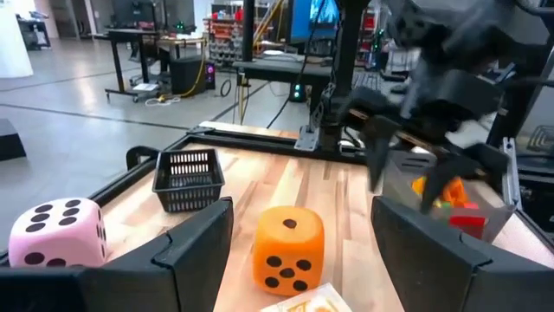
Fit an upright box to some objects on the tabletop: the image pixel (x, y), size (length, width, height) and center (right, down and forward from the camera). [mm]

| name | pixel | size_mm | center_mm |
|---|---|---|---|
| orange dice | [289, 245] | [77, 66, 86] | [13, 121, 343] |

